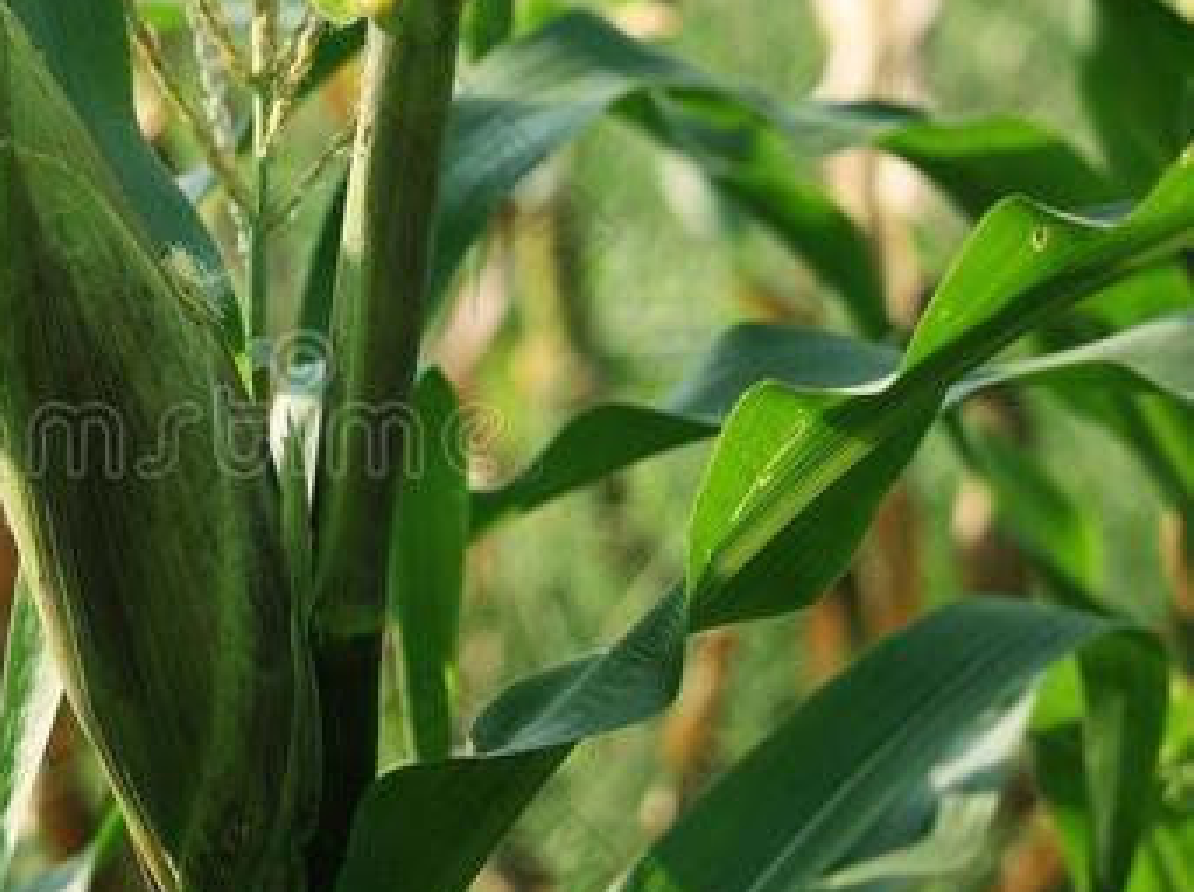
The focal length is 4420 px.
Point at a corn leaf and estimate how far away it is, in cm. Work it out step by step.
Position in the image: (723, 148)
Edges: (449, 127), (1150, 169)
Size in pixels = √((1150 − 449)² + (169 − 127)²) = 702 px
Real size ≈ 20.1 cm
Depth = focal length × real size ÷ size in pixels = 4420 × 20.1 ÷ 702 = 126.6 cm
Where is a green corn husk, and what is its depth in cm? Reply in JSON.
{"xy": [103, 442], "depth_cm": 94.2}
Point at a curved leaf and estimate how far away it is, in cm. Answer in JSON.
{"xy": [8, 771], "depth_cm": 101.1}
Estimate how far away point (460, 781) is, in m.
1.003
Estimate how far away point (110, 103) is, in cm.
103.6
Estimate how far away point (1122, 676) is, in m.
1.218
